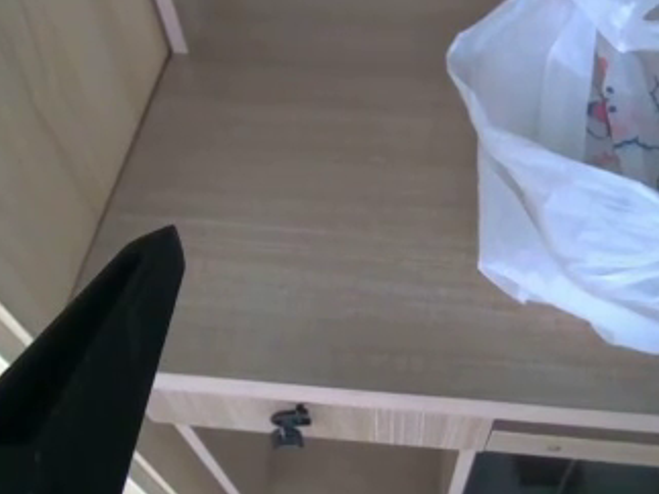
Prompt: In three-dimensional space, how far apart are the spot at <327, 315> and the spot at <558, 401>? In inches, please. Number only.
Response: 6.5

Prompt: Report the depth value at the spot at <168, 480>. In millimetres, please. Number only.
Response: 714

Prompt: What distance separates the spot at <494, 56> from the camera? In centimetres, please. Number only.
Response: 55.3

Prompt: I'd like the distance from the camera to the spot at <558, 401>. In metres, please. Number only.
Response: 0.426

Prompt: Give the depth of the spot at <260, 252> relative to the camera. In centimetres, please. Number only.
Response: 51.0

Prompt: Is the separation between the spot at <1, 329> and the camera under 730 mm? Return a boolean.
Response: True

